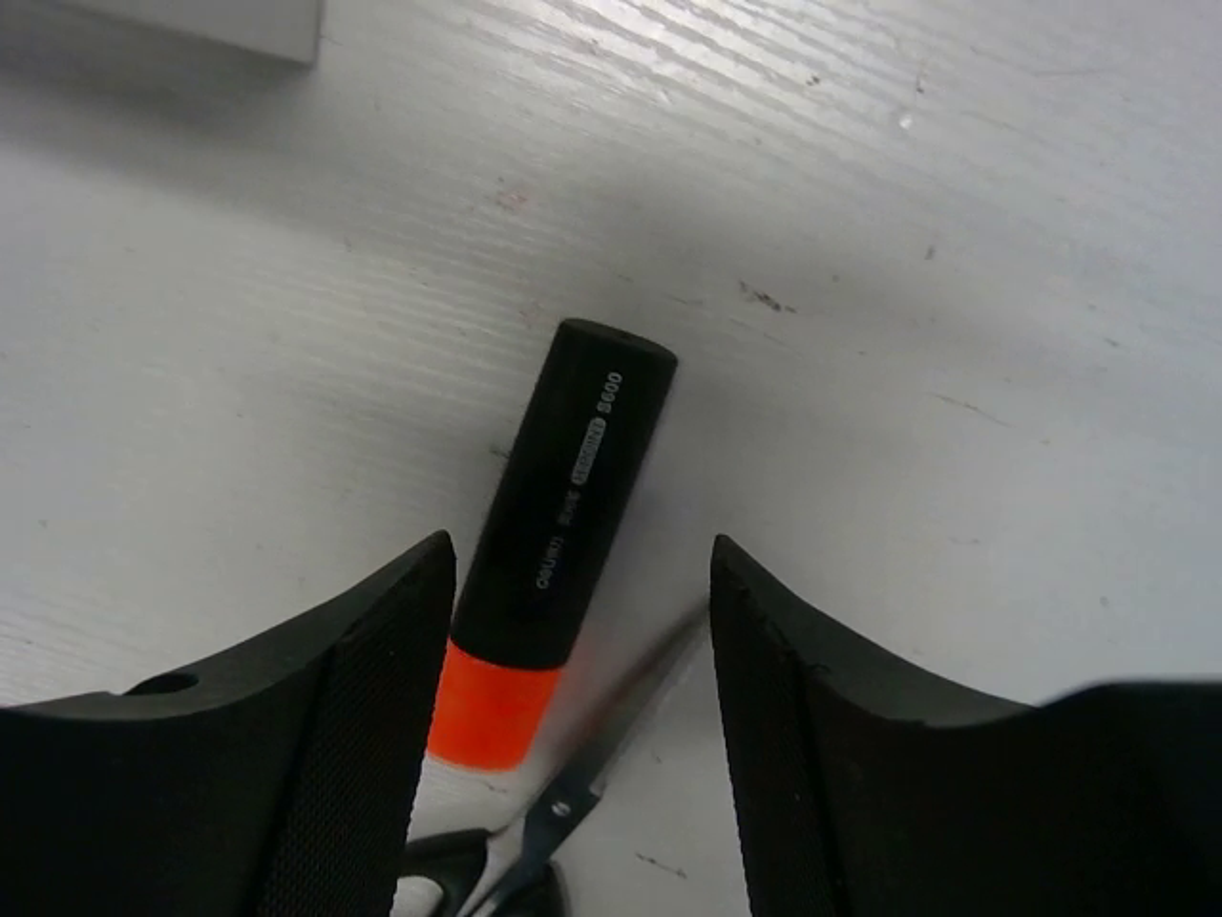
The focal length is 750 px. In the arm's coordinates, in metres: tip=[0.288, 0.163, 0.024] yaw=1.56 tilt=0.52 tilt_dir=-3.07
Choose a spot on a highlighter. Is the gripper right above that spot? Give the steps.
Highlighter: at (564, 516)
Where the gripper would land: (579, 553)
Gap right in the picture ≈ -0.003 m
Gap up in the picture ≈ 0.009 m
Picture right, in the arm's axes = (cos(yaw), sin(yaw)) = (cos(1.56), sin(1.56)) = (0.011, 1.000)
Picture up, in the arm's axes = (-sin(yaw), cos(yaw)) = (-1.000, 0.011)
Move = gap right × picture right + gap up × picture up = -0.003 × (0.011, 1.000) + 0.009 × (-1.000, 0.011) = (-0.009, -0.003) m
Target = tip + move = (0.288, 0.163) + (-0.009, -0.003) = (0.279, 0.160) m
Length of the move = √((-0.009)² + (-0.003)²) = 0.009 m
Lined up (within 0.02 m)? 0.009 < 0.02, so yes
